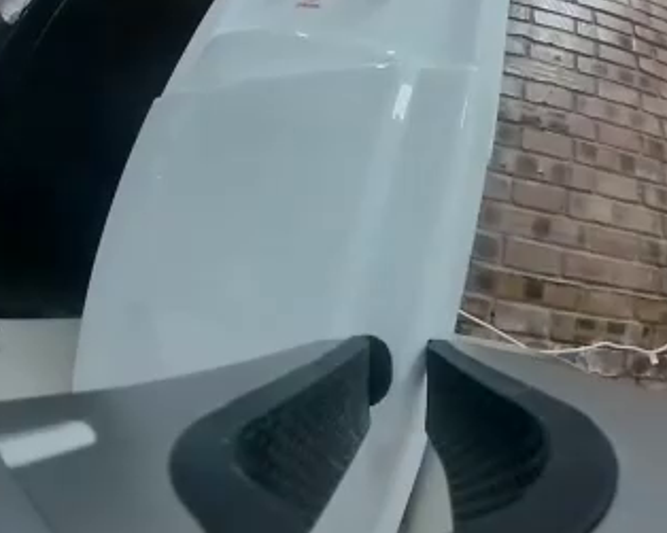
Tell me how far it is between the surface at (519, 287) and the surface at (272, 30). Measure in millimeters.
~577 mm
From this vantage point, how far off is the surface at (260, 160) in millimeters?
~231 mm
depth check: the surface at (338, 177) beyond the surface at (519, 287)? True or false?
false
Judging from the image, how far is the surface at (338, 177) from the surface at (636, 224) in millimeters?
~677 mm
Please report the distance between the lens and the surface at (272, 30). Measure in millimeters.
~271 mm
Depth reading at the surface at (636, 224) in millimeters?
~488 mm
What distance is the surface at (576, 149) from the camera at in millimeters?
~518 mm
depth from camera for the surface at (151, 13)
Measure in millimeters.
~521 mm
